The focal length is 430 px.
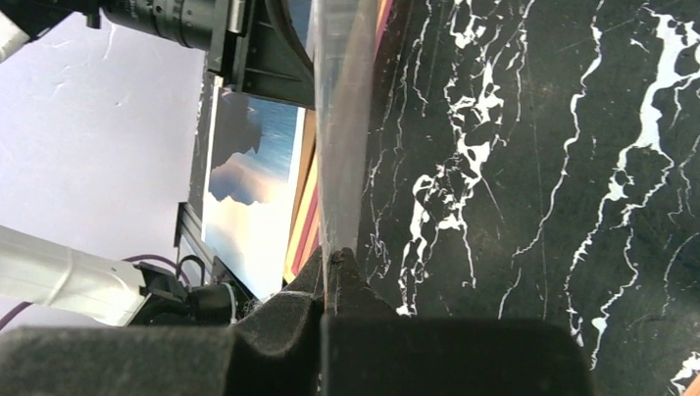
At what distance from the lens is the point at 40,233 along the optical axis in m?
0.707

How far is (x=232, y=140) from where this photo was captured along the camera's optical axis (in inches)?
24.41

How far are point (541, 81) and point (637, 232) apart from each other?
0.100 meters

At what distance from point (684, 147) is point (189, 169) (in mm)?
766

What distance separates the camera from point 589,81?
226 mm

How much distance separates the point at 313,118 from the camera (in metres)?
0.434

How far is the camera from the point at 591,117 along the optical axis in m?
0.225

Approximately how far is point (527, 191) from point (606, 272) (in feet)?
0.202

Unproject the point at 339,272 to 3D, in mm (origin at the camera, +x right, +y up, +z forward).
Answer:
(-3, -20, 114)

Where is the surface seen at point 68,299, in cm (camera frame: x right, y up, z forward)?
(-29.5, -10.6, 44.1)

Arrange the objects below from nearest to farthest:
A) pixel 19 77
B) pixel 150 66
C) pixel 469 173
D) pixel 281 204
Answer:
pixel 469 173 < pixel 281 204 < pixel 19 77 < pixel 150 66

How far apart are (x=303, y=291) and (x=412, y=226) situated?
9.35 inches

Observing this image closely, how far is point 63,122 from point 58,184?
0.105 metres

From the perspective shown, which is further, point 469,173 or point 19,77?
point 19,77

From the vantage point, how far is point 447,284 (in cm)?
29.9

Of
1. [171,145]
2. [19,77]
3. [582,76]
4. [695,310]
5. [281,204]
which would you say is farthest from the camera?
[171,145]

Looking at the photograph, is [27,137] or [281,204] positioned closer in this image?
[281,204]

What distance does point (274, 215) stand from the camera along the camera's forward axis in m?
0.505

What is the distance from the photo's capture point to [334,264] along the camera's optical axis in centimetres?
12.3

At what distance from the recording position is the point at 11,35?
1.025 feet

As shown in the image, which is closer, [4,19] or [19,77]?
[4,19]

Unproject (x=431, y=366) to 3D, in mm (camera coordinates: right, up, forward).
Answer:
(6, -13, 31)

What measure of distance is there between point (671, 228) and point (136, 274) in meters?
0.507
